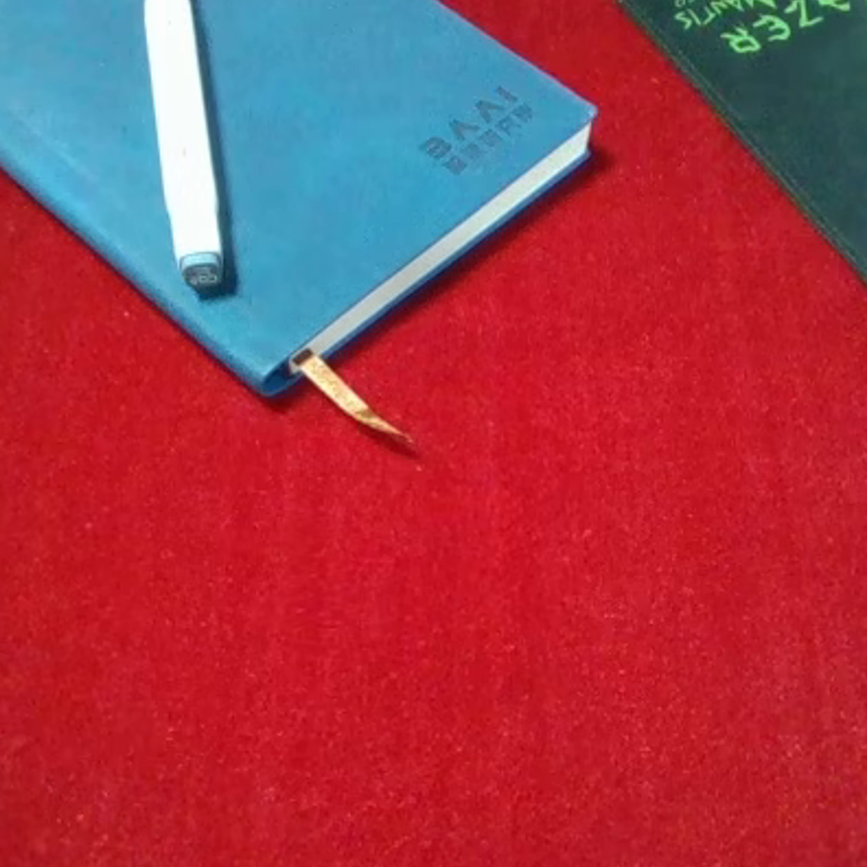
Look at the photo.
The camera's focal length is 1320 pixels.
(1) Tell me the along-axis distance from the gripper's tips to the orange ribbon. [cm]
Solution: About 28.2 cm.
(2) Could you work out how far sideways the hand must move to line up with the orange ribbon? [cm]
Solution: Left by 2.7 cm.
